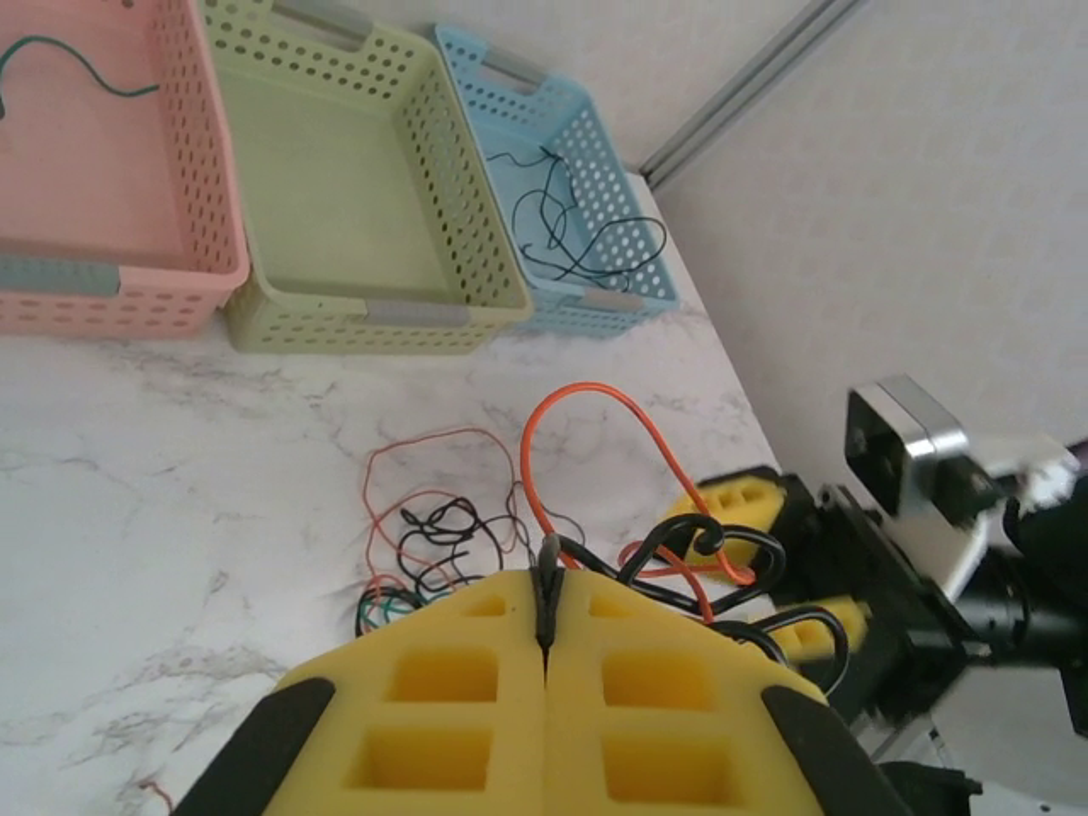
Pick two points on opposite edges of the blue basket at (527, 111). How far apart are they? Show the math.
Real size ≈ 30.3 cm
Edge pixels: (528, 65), (607, 336)
Size in the image = √((607 − 528)² + (336 − 65)²) = 282 px
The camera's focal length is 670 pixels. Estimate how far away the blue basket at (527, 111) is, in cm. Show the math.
Depth = focal length × real size / size in the image = 670 × 30.3 / 282 = 72.0 cm
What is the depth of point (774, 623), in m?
0.238
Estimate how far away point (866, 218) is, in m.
0.781
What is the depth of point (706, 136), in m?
0.910
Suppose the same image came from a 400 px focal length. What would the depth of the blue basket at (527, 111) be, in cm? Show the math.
Depth = focal length × real size / size in the image = 400 × 30.3 / 282 = 43.0 cm
